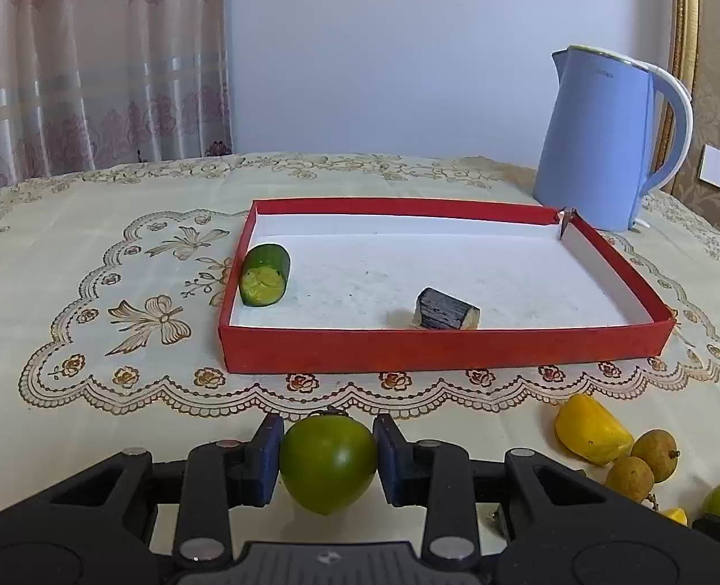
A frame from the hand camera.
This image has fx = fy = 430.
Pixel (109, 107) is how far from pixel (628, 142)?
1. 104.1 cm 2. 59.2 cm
1
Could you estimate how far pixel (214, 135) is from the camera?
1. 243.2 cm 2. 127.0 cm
2
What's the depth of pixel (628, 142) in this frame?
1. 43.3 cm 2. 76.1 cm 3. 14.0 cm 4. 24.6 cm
1
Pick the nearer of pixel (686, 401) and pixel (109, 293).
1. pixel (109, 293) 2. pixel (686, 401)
2
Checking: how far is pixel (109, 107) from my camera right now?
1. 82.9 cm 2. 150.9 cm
1
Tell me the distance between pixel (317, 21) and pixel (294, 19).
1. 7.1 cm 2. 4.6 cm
1
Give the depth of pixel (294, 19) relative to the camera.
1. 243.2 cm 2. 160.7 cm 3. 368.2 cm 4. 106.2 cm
4
